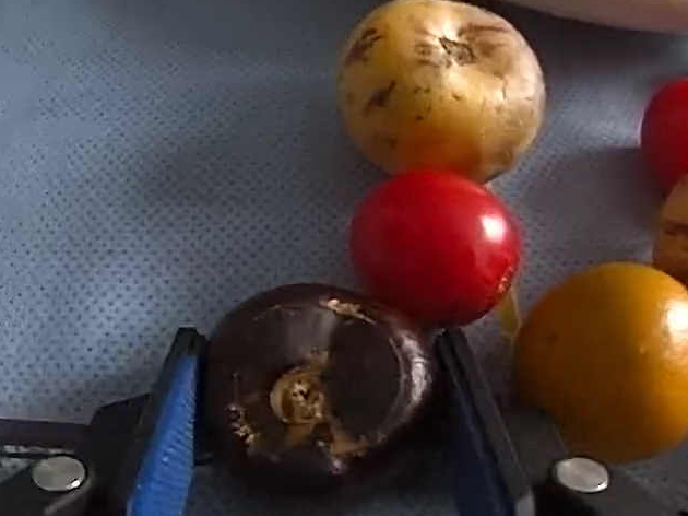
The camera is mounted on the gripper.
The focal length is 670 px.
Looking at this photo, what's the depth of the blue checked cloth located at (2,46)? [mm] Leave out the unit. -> 184
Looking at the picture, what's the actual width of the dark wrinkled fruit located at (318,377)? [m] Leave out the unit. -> 0.038
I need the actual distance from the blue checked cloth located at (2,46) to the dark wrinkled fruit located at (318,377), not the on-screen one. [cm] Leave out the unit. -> 14.3
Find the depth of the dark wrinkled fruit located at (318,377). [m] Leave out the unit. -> 0.106
